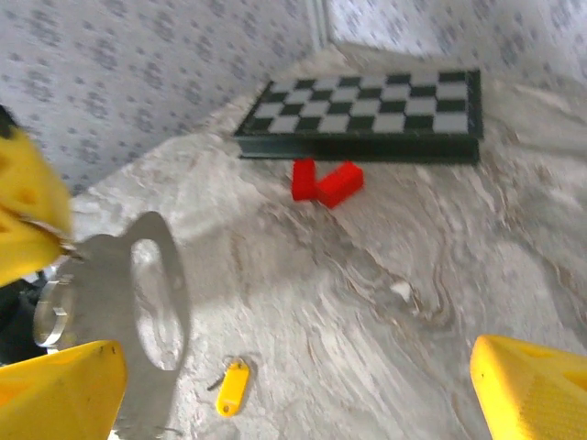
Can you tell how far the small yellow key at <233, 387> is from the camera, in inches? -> Approximately 13.2 in.
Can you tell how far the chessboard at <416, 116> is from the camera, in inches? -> Approximately 19.4 in.
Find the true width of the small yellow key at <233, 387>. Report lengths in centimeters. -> That'd be about 2.3 cm.
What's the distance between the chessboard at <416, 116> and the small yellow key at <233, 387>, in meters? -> Estimated: 0.407 m.
